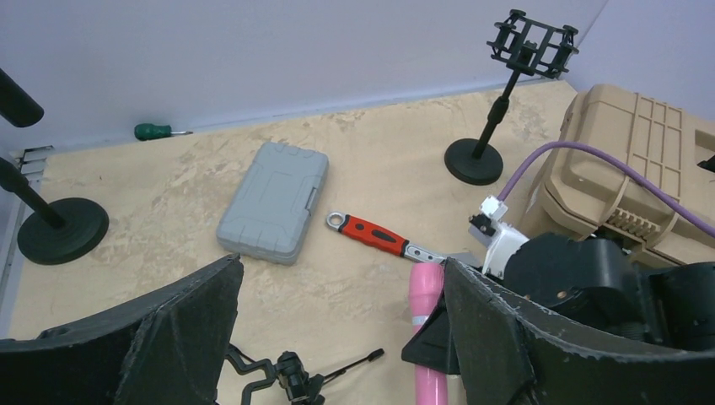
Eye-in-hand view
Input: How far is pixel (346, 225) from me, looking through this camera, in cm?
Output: The depth is 56.3 cm.
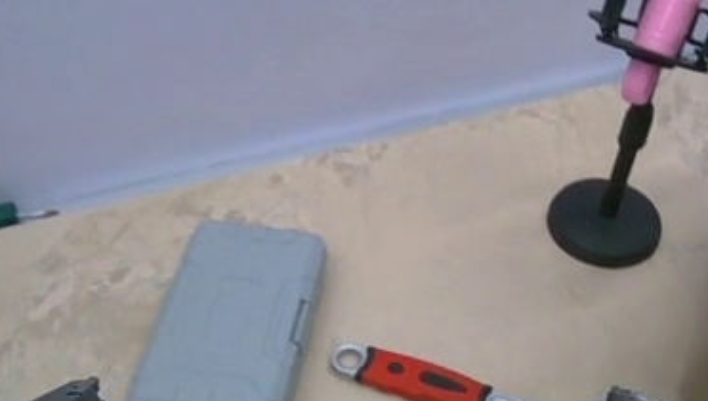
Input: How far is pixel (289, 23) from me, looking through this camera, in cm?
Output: The depth is 79.1 cm.
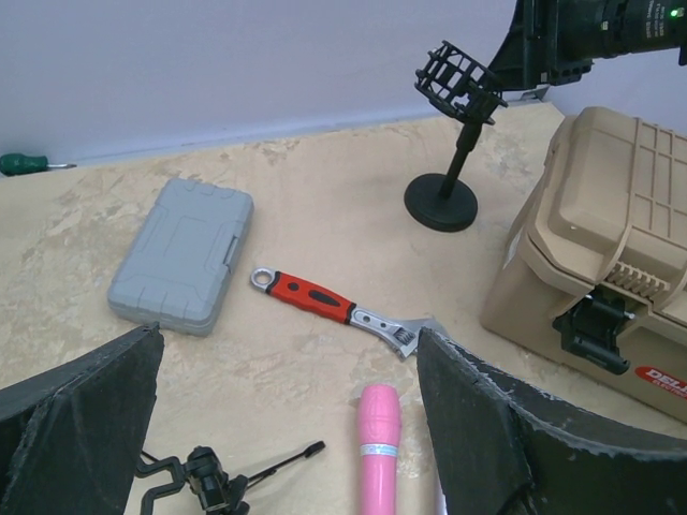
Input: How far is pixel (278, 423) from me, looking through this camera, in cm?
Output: The depth is 47.4 cm.
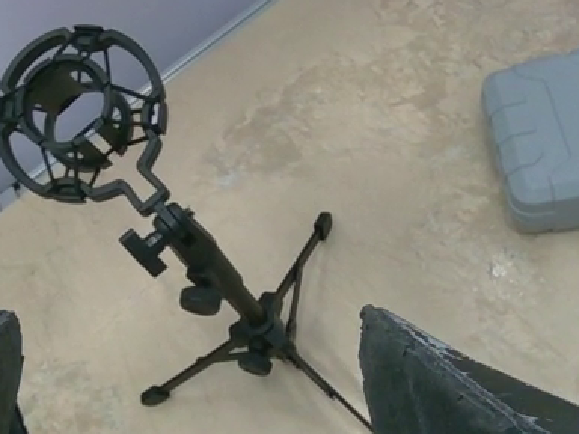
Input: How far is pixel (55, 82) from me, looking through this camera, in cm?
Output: The depth is 33.4 cm.
